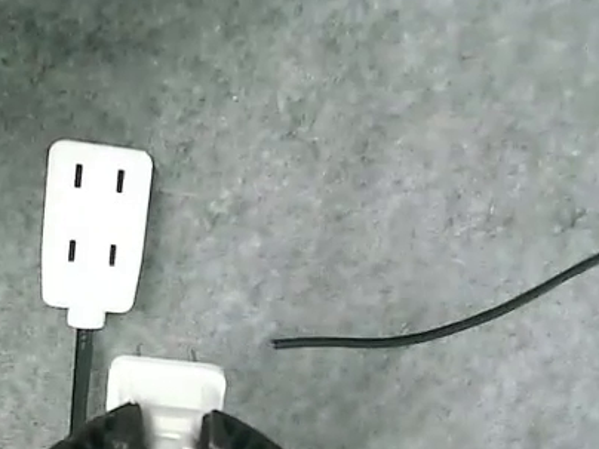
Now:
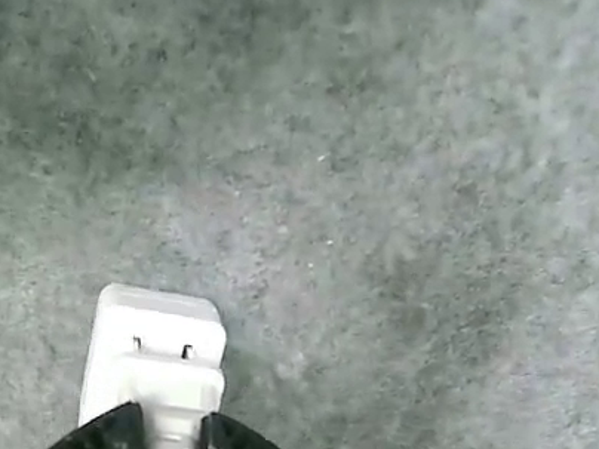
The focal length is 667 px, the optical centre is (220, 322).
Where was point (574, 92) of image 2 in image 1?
out of view
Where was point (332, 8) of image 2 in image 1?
out of view
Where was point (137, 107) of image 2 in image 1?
[70, 1]
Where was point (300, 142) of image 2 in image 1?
[196, 14]
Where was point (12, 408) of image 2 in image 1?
[0, 273]
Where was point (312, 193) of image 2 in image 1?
[211, 54]
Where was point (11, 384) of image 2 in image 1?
out of view
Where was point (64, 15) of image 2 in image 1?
out of view
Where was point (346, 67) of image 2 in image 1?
out of view
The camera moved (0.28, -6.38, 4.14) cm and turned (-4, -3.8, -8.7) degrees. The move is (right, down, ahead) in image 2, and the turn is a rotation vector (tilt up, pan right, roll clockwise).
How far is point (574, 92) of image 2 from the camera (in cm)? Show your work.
Same point in image 1: out of view, so can't triangulate
Depth ~ 14.6 cm
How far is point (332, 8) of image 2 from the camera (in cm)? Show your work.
Same point in image 1: out of view, so can't triangulate
Depth ~ 13.9 cm
